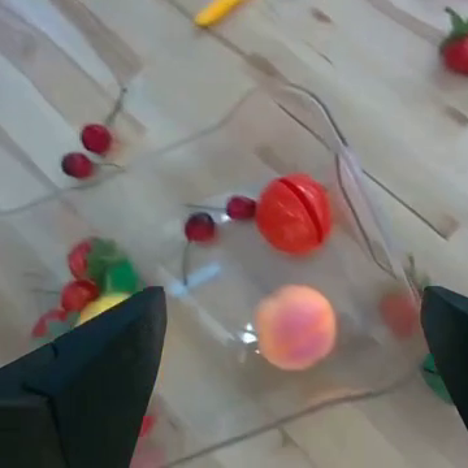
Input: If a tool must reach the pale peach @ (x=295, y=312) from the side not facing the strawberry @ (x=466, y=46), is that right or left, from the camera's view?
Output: left
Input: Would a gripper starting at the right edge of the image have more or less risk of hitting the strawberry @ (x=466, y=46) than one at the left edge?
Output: more
